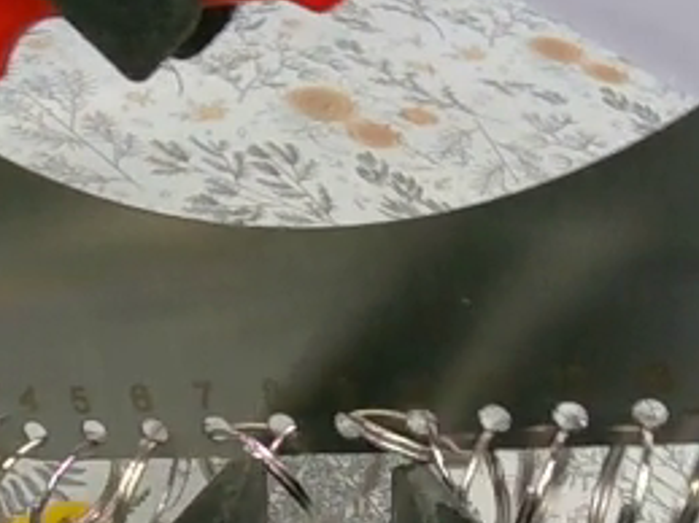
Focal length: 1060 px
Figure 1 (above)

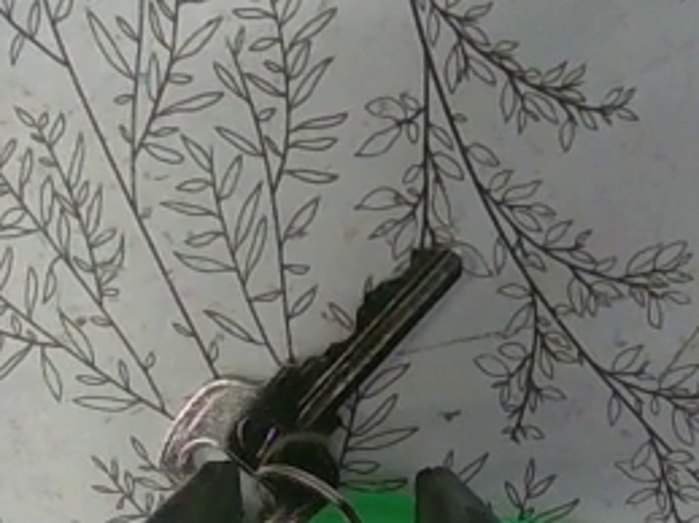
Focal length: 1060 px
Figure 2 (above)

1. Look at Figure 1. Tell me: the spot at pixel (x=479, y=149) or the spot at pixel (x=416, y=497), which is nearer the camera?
The spot at pixel (x=416, y=497) sits closer.
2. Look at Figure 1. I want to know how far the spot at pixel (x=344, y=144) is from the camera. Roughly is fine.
It's roughly 57 cm from the lens.
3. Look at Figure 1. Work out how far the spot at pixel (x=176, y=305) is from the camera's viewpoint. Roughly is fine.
Roughly 14 cm from the viewpoint.
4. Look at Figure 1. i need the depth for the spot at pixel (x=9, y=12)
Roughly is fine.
The camera is 14 cm from the spot at pixel (x=9, y=12).
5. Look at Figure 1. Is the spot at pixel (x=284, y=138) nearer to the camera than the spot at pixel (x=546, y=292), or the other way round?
The spot at pixel (x=546, y=292) is closest.
